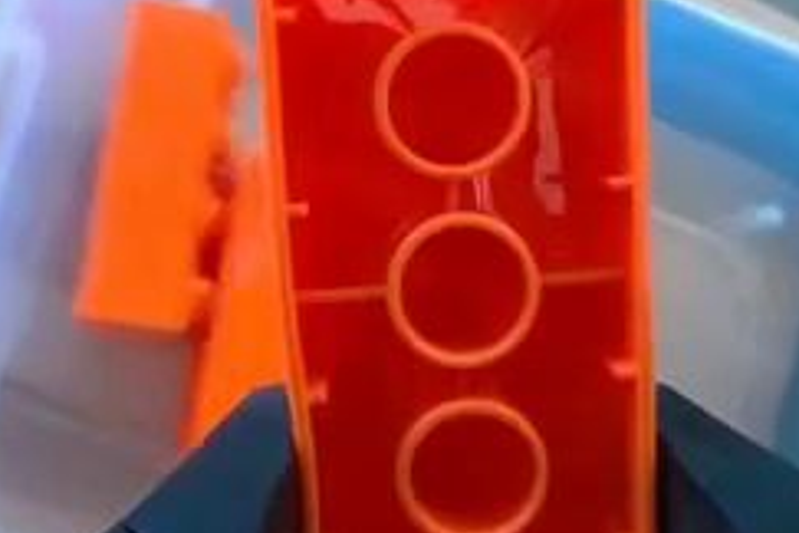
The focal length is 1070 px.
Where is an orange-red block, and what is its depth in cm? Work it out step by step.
Position in the image: (455, 90)
Endpoints: (284, 293), (645, 269)
Apparent size = √((645 − 284)² + (293 − 269)²) = 362 px
Real size ≈ 3.0 cm
Distance = focal length × real size ÷ apparent size = 1070 × 3.0 ÷ 362 = 8.9 cm
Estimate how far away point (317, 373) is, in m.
0.091
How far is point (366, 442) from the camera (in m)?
0.091
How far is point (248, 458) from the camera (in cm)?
8.8
